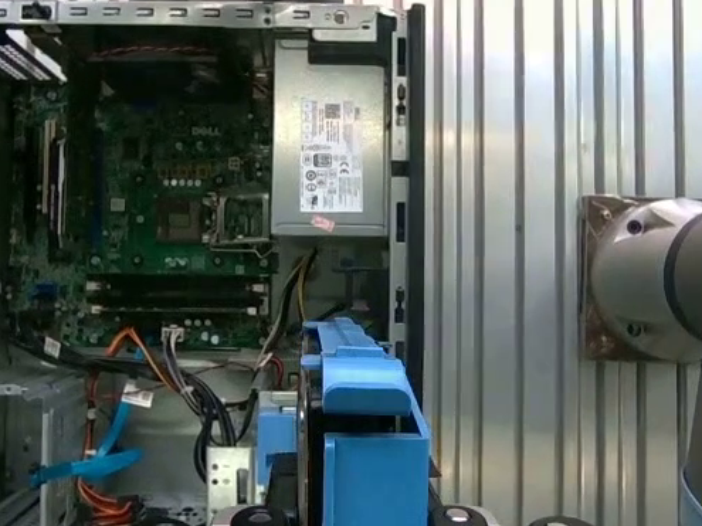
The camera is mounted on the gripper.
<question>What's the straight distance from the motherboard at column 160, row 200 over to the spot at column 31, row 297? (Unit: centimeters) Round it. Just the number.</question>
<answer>15</answer>
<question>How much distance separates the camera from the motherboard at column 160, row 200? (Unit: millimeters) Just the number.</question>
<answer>511</answer>
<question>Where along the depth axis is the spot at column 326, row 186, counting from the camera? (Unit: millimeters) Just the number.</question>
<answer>384</answer>
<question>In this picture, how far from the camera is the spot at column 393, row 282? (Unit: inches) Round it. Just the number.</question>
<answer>15</answer>
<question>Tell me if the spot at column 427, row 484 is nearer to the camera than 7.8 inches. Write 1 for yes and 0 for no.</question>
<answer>1</answer>
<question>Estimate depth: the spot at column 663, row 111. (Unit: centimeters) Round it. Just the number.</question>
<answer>57</answer>
